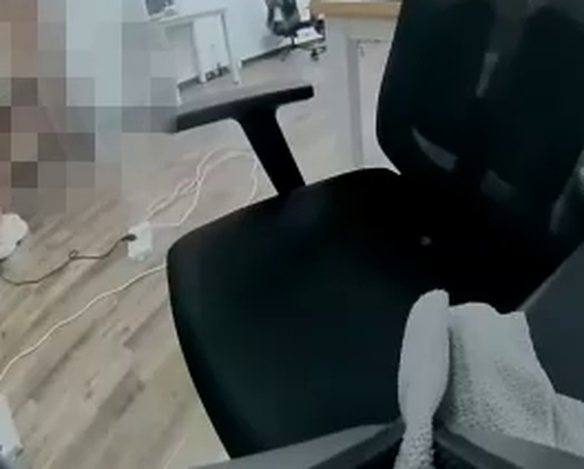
Which one is farther, camera-wise: the black office chair at x=372, y=286 or the pale grey cloth at x=472, y=381?
A) the black office chair B) the pale grey cloth
Answer: A
Camera distance of the point at x=149, y=197?
A) 1758mm B) 5348mm C) 3691mm D) 2547mm
Answer: A
How far does the camera sit from the point at x=286, y=29?
A) 3975mm B) 1719mm C) 6044mm D) 2614mm
Answer: A
Check: the point at x=465, y=98 nearer than 230mm to camera?
A) No B) Yes
Answer: A
Which one's further back, the point at x=180, y=80 or the point at x=275, y=237?
A) the point at x=180, y=80 B) the point at x=275, y=237
Answer: A
please estimate depth for the point at x=361, y=282
A) 216mm B) 53mm C) 107mm D) 436mm
Answer: D
How far away does the point at x=211, y=51 sit from the point where this was shot?
A) 3635mm B) 2490mm
Answer: A
